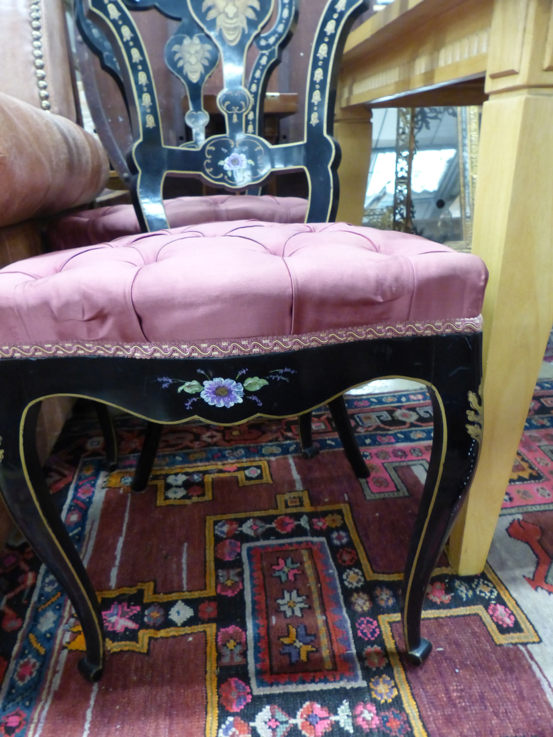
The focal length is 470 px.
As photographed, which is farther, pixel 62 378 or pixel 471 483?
pixel 471 483

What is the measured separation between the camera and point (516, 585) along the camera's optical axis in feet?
2.45

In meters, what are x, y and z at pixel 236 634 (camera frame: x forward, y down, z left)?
(0.69, 0.39, 0.06)

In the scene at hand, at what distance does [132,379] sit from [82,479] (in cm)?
69

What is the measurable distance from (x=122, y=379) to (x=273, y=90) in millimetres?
1861

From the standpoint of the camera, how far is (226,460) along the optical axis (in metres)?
1.08

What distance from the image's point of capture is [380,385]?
55.4 inches

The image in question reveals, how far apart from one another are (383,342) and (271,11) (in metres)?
0.73

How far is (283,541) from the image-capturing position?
0.85 metres

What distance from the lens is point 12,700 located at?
2.00ft

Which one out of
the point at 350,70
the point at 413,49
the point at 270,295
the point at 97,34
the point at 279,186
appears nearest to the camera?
the point at 270,295

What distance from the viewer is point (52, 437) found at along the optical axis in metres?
0.95

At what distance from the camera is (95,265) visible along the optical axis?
452 millimetres

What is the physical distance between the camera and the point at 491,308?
0.62 metres

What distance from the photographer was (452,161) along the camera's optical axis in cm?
212

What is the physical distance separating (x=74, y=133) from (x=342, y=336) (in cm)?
86

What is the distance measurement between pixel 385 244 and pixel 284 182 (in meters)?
1.65

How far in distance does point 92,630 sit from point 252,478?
46 centimetres

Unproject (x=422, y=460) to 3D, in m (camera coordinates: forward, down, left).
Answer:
(1.05, 0.21, -0.33)

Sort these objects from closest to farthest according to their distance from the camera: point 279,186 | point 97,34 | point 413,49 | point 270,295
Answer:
point 270,295, point 413,49, point 97,34, point 279,186

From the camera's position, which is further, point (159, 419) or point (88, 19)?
point (88, 19)

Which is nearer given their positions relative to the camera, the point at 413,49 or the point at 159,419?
the point at 159,419

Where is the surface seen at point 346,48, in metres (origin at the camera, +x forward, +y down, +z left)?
(1.08, -0.74, -0.16)
